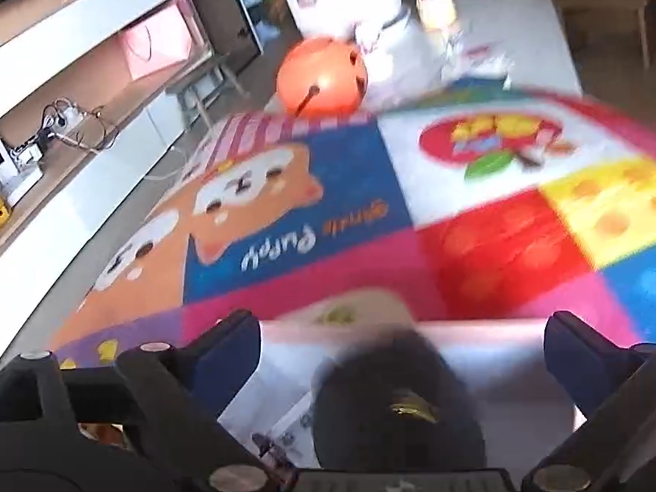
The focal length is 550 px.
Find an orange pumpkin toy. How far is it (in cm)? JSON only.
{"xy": [321, 75], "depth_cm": 83.6}
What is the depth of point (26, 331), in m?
1.388
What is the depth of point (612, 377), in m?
0.094
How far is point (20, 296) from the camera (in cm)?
139.8
